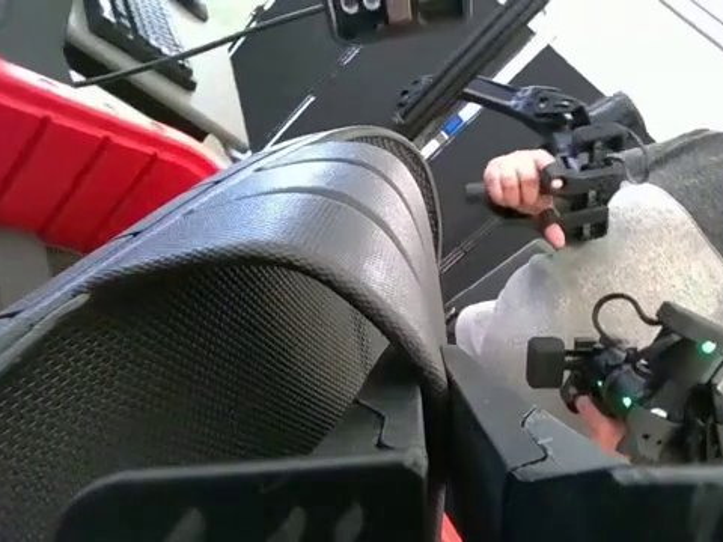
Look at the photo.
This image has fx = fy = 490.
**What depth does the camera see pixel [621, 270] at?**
about 23.8 in

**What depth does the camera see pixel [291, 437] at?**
about 5.5 in

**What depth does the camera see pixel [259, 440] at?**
about 5.3 in

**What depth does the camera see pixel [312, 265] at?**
about 3.0 in

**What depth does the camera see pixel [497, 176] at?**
about 22.7 in

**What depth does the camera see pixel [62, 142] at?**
about 11.1 in

